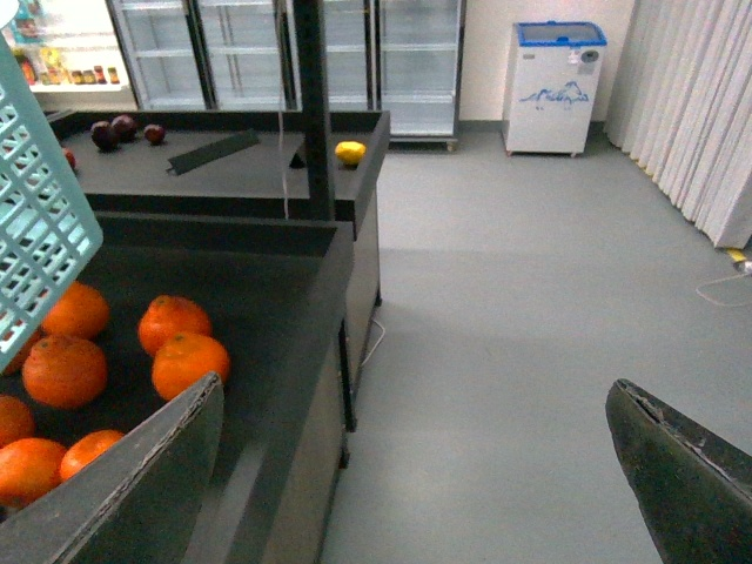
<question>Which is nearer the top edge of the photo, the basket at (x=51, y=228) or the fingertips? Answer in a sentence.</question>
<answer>The basket at (x=51, y=228) is closer to the top edge than the fingertips.</answer>
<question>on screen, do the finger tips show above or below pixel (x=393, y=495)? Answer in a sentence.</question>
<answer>The finger tips appear above pixel (x=393, y=495) in the picture.</answer>
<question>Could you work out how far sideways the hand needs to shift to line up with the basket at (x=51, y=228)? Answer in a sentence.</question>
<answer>It comes to 26.2 cm to the left.</answer>
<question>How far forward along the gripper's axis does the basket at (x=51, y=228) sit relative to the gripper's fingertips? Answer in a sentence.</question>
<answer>The basket at (x=51, y=228) is 25.8 cm ahead.</answer>
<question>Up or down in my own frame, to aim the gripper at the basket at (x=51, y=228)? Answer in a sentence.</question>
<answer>It's down.</answer>
